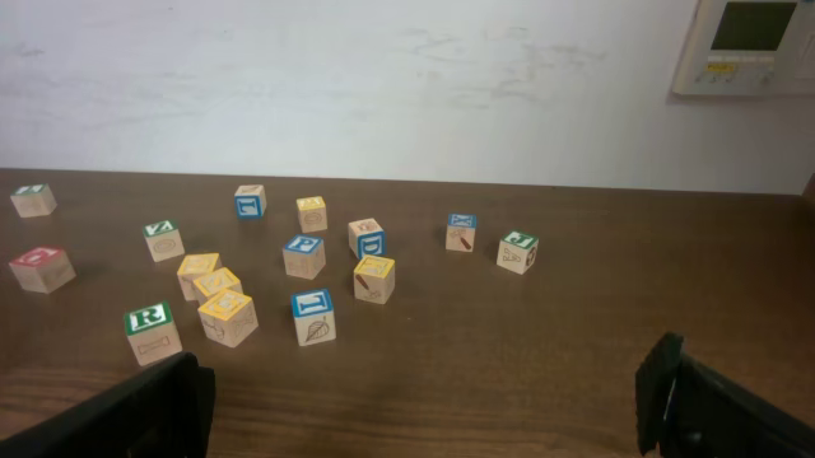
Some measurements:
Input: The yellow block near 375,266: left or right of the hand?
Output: left
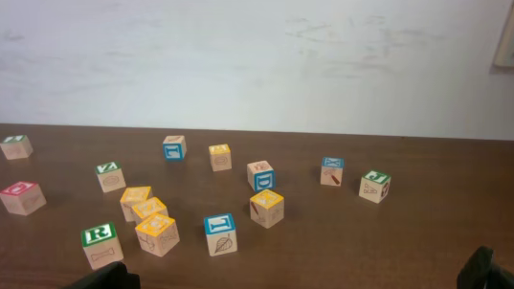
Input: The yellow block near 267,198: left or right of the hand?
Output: left
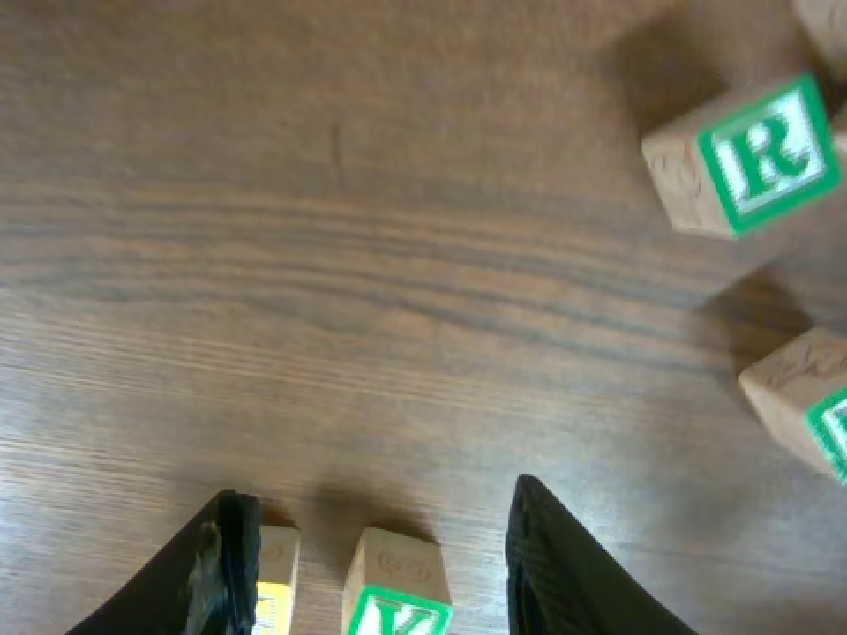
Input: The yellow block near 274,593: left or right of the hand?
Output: left
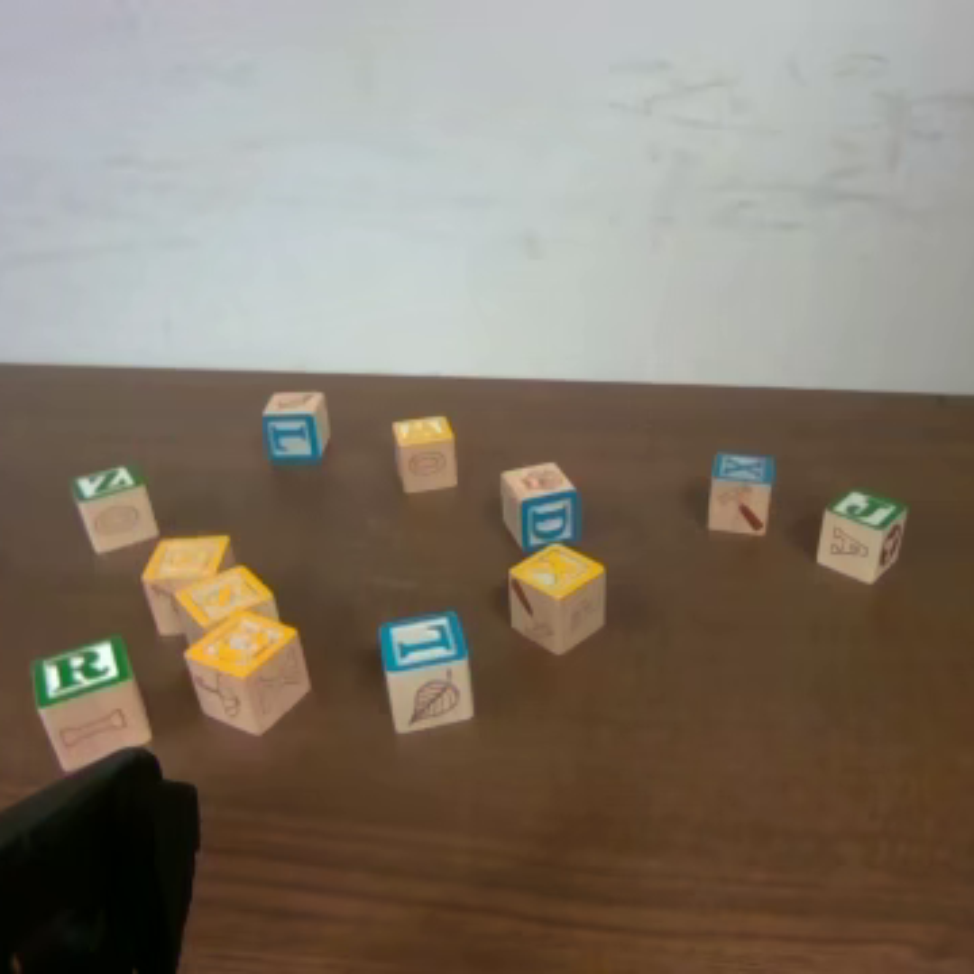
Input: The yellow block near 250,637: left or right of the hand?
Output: left
